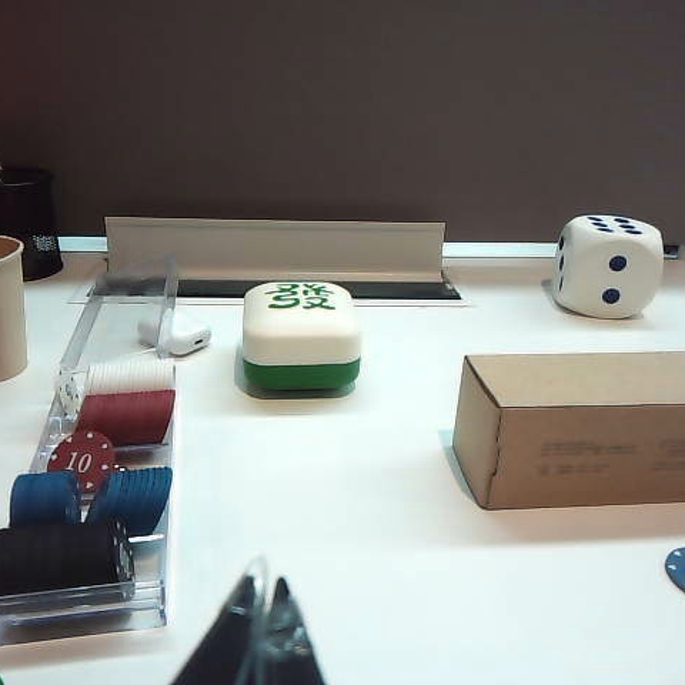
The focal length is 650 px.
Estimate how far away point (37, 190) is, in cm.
64.9
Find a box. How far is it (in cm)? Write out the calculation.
Location: (634, 427)
Edges: (609, 354), (613, 502)
Size in the image = √((613 - 609)² + (502 - 354)²) = 148 px
Real size ≈ 8.8 cm
Distance = focal length · real size / size in the image = 650 · 8.8 / 148 = 38.6 cm
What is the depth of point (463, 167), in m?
0.72
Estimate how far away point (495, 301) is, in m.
0.65
